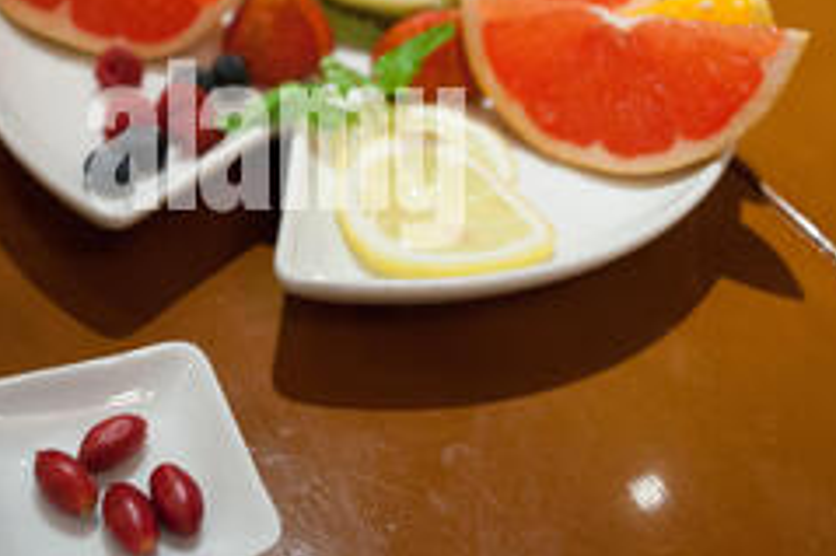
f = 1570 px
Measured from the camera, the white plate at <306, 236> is 444 millimeters away.
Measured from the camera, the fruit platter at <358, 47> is 544 millimeters away.
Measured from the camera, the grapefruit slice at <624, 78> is 483 millimeters away.
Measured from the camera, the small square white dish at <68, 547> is 378 millimeters away.
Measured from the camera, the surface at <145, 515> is 377 millimeters away.
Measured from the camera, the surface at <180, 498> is 380 millimeters away.
